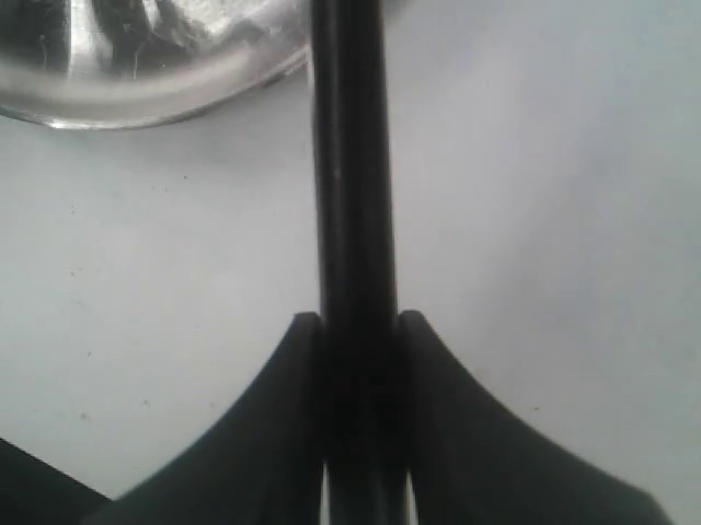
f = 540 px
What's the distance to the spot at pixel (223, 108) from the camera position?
0.195 meters
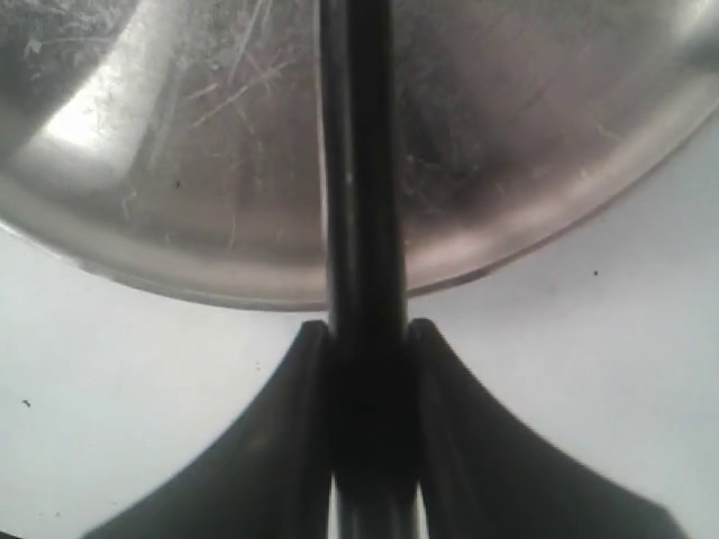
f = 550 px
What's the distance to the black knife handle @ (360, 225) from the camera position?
0.104 meters
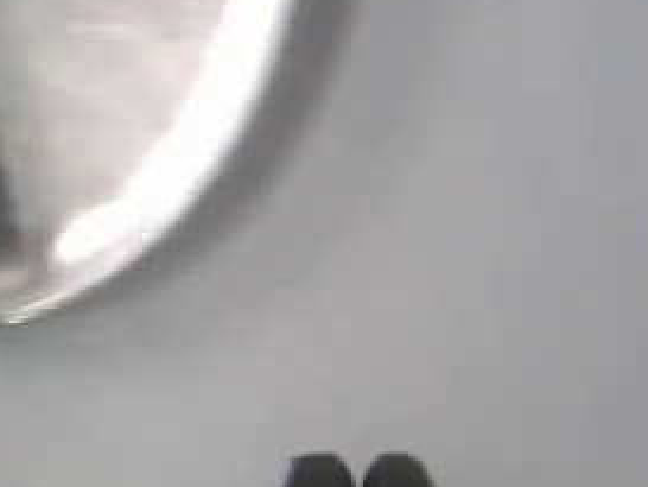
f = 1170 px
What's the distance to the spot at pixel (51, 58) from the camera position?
0.333 meters
